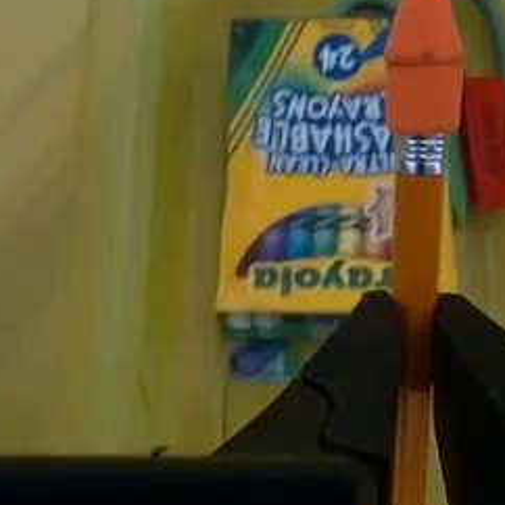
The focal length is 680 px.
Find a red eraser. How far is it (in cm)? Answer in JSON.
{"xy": [493, 142], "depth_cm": 23.4}
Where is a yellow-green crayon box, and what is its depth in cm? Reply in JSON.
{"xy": [318, 167], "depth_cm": 21.0}
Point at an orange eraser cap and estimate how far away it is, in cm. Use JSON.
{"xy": [426, 34], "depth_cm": 9.2}
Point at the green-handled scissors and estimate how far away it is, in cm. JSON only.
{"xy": [489, 13], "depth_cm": 26.6}
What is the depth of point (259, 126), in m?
0.212
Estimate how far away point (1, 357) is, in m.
0.209
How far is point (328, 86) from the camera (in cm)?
21.4
